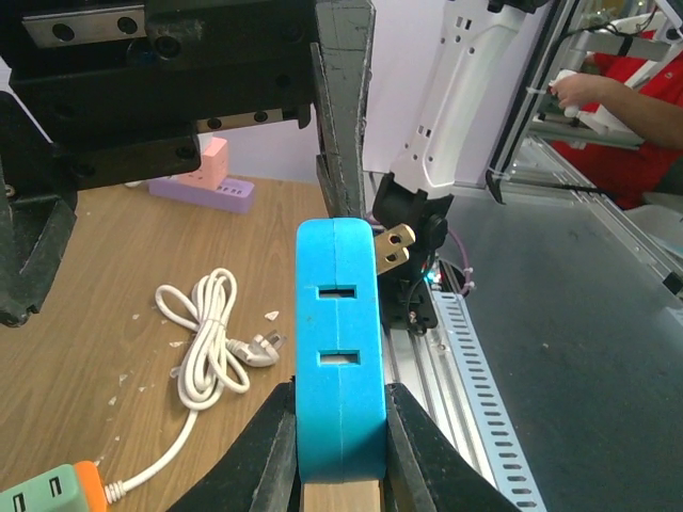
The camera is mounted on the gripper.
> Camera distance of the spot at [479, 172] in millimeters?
Roughly 845 mm from the viewpoint.
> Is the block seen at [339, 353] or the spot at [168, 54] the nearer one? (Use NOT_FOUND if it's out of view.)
The closer one is the block seen at [339, 353].
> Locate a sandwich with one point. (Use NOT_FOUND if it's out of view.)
NOT_FOUND
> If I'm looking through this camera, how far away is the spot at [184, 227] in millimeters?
Maybe 597 mm.
